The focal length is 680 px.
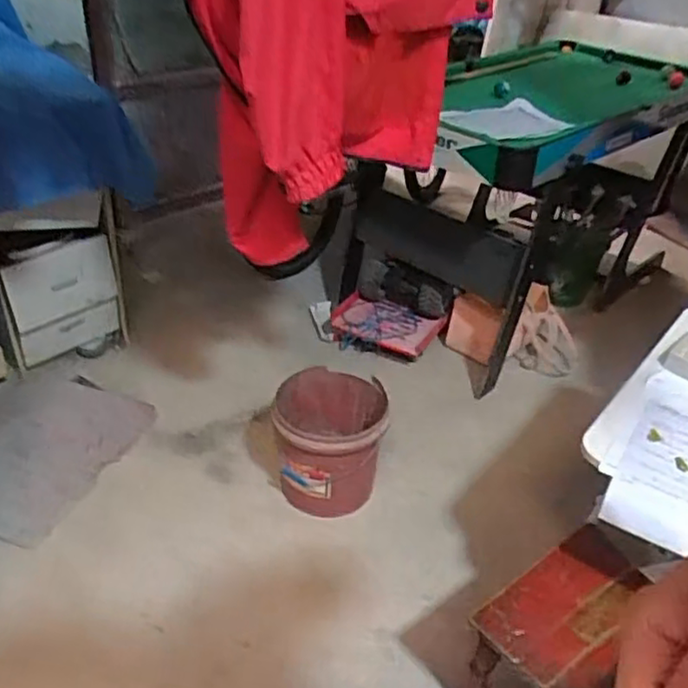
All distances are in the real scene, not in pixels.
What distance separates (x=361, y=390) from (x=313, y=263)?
0.982m

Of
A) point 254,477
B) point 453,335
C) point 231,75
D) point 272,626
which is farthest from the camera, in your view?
point 453,335

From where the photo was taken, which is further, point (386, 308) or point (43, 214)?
point (386, 308)

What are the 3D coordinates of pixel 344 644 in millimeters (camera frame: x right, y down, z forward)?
(1, 603, 1358)

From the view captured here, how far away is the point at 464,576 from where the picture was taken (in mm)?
1517

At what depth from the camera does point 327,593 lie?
1.447 meters

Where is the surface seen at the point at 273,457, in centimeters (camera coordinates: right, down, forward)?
(-18.2, 29.1, 173.7)

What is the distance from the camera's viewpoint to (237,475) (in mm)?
1686

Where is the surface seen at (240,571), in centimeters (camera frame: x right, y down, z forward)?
(-22.3, 49.0, 145.6)

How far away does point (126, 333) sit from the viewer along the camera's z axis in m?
2.120

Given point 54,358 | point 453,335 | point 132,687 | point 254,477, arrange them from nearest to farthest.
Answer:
1. point 132,687
2. point 254,477
3. point 54,358
4. point 453,335

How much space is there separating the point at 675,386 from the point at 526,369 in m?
1.013

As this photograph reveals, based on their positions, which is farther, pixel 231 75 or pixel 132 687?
pixel 132 687

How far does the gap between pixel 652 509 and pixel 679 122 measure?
182.6 cm

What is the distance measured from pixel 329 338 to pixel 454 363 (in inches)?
16.70

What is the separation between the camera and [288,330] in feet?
7.588

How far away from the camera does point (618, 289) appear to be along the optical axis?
2728mm

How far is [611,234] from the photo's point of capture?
2.560 meters

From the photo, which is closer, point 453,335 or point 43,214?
point 43,214

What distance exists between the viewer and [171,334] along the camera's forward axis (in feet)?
7.448

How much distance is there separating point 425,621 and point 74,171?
1.370 m

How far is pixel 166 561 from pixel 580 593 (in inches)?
33.20

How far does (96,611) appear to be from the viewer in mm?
1378
